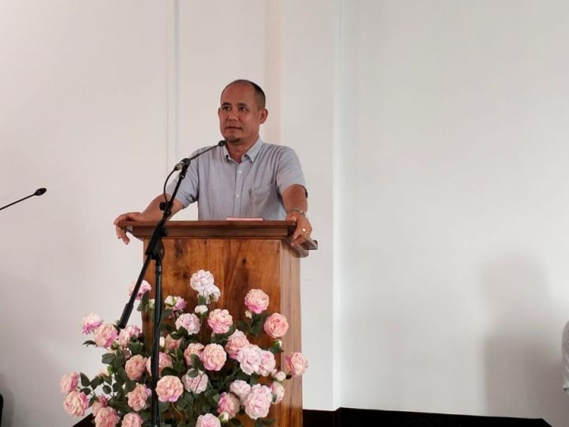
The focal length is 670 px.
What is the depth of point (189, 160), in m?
2.03
